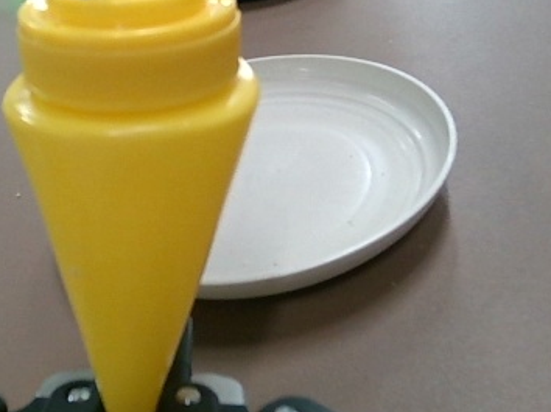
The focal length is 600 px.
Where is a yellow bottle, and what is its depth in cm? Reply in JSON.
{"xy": [128, 108], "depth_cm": 9.0}
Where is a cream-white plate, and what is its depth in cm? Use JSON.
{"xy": [350, 145], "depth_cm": 31.8}
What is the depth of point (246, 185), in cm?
31.0
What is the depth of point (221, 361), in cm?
22.6
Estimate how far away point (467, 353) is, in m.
0.21
